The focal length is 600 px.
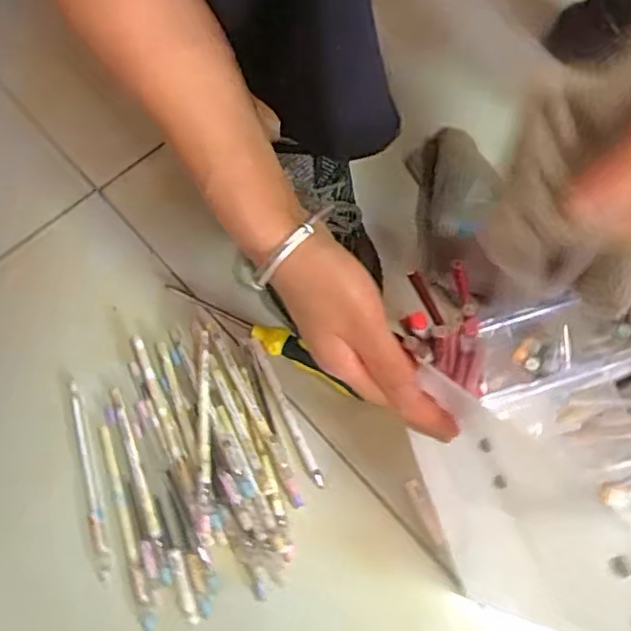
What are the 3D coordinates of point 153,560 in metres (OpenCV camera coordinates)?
(-0.121, 0.184, 0.452)

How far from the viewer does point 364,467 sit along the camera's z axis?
487 millimetres

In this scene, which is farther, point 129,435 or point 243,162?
point 129,435

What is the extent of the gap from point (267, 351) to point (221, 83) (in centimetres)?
24.2

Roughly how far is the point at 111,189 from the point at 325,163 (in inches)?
8.61

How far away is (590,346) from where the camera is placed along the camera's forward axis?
507 mm

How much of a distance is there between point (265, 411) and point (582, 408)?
236 mm

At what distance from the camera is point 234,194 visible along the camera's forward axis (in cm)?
31.1

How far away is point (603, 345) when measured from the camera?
502 millimetres

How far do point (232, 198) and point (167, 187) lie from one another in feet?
0.892

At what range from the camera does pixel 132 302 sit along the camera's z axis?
0.521 meters

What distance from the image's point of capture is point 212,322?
509 millimetres

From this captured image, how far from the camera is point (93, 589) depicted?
0.523m

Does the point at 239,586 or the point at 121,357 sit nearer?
the point at 239,586

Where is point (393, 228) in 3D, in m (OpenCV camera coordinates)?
(0.074, -0.082, 0.573)

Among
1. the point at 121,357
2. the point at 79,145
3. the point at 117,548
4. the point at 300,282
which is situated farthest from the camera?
the point at 79,145

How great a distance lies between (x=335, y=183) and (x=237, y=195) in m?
0.174

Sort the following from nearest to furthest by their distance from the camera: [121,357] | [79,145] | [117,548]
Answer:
[117,548], [121,357], [79,145]

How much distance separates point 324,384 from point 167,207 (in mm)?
218

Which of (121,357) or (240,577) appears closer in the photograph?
(240,577)

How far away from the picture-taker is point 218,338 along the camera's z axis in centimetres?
50.4

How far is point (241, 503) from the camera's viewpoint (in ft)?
1.491

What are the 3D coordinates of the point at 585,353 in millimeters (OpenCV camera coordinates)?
(228, 32, 509)
